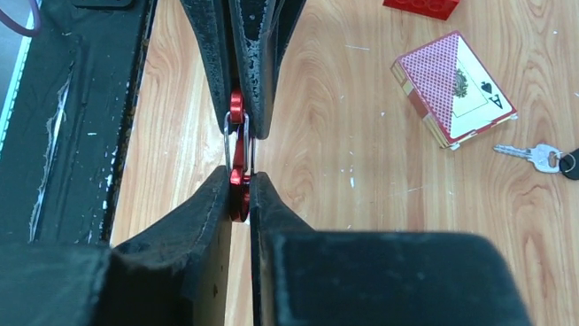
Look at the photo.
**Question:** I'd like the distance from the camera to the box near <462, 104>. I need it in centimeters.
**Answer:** 32.5 centimeters

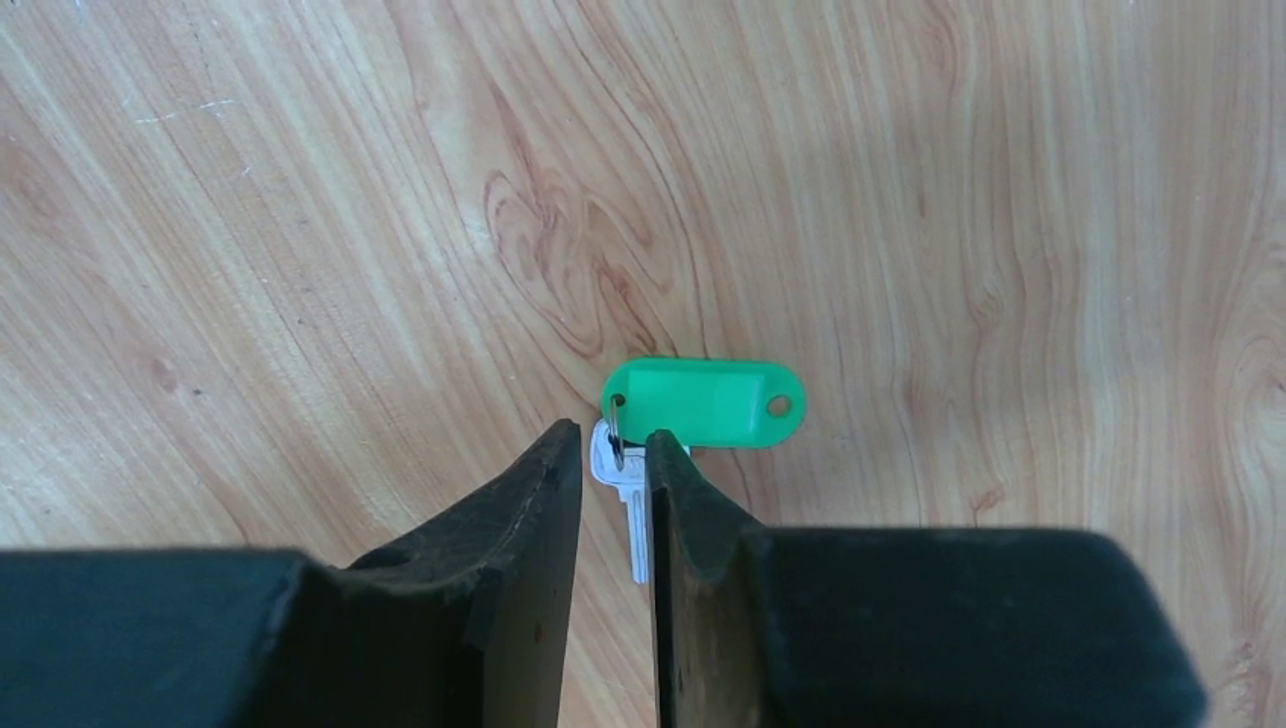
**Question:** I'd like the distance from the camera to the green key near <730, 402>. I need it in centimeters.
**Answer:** 15.4 centimeters

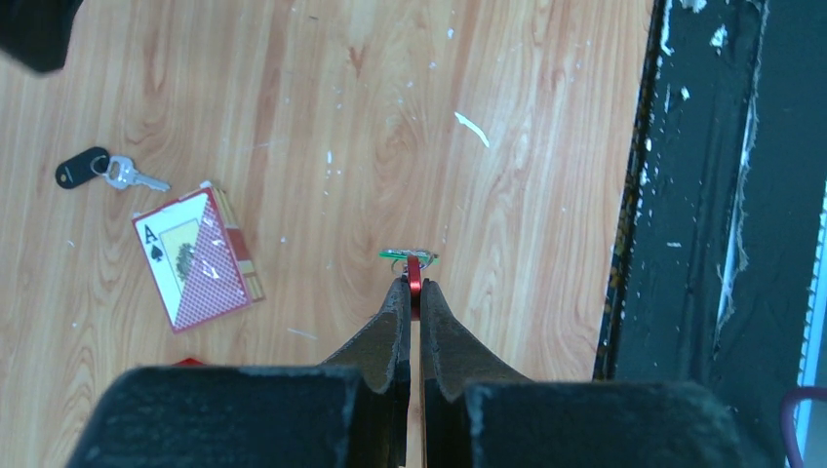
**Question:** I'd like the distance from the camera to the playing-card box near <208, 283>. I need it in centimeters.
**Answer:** 29.8 centimeters

